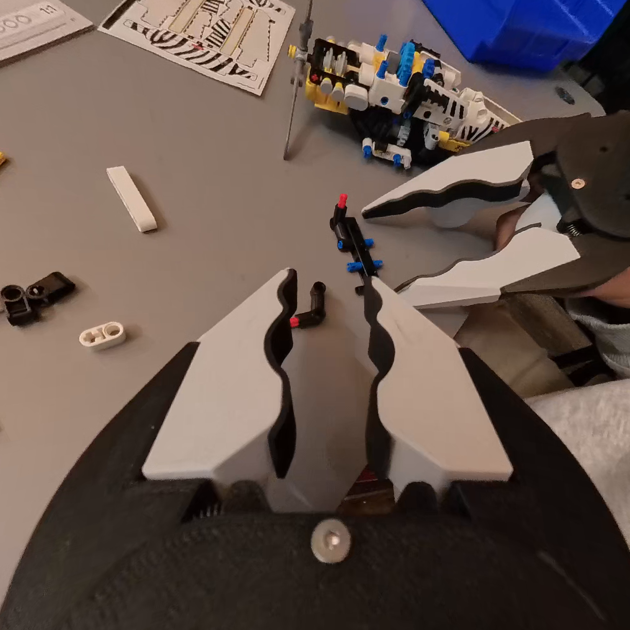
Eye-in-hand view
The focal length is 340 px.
Distance from the instruction booklet located at (x=1, y=22) to the spot at (x=613, y=31)?
[A] 211.1 centimetres [B] 44.6 centimetres [C] 74.9 centimetres [D] 125.7 centimetres
=> [A]
For this image, determine the depth of the instruction booklet located at (x=1, y=22).
[A] 173.0 centimetres [B] 41.0 centimetres [C] 20.0 centimetres [D] 84.3 centimetres
=> [C]
Is the spot at (x=303, y=198) out past 9.3 centimetres from the camera?
[A] No [B] Yes
=> [B]
